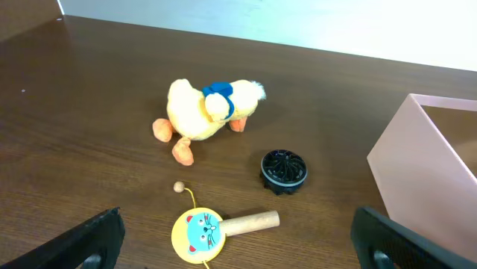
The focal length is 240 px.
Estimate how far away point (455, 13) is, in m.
0.48
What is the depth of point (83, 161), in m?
0.28
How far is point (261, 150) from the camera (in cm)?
31.9
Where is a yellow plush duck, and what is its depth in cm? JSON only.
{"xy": [203, 111], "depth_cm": 28.0}
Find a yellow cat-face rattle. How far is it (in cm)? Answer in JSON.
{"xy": [200, 232], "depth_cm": 22.0}
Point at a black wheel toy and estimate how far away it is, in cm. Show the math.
Position in the image: (283, 171)
Opposite edges: (261, 172), (307, 172)
Size in pixels = 307 − 261 = 46 px
True size ≈ 5.1 cm
Distance = focal length × true size ÷ size in pixels = 240 × 5.1 ÷ 46 = 26.6 cm
